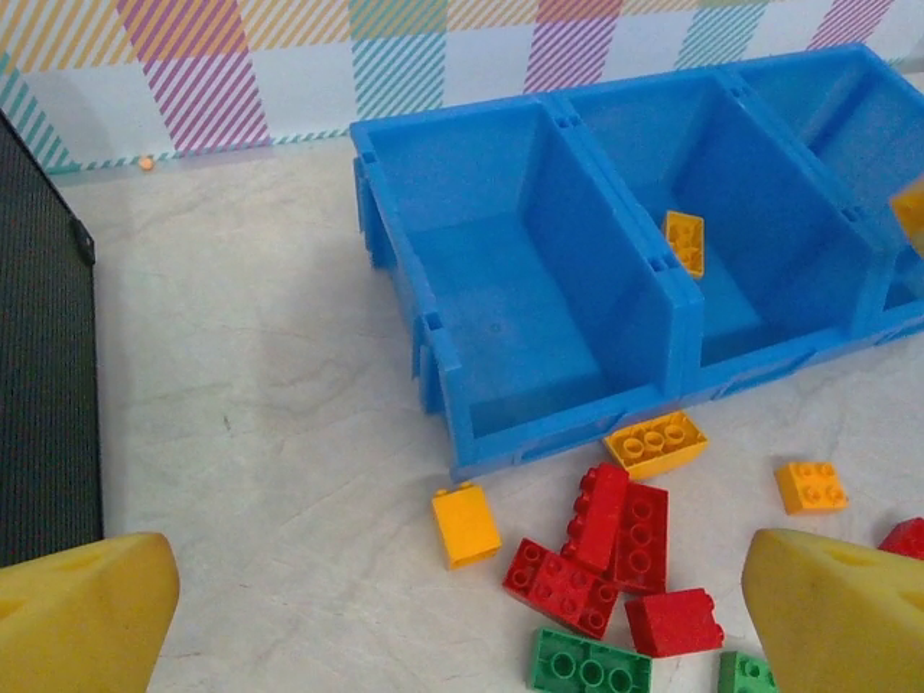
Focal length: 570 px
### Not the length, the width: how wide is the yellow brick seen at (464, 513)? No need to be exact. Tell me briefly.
Around 3 centimetres across.

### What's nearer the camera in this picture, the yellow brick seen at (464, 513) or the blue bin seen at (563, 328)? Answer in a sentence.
The yellow brick is the nearer one.

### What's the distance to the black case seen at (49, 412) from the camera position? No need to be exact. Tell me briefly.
31 centimetres.

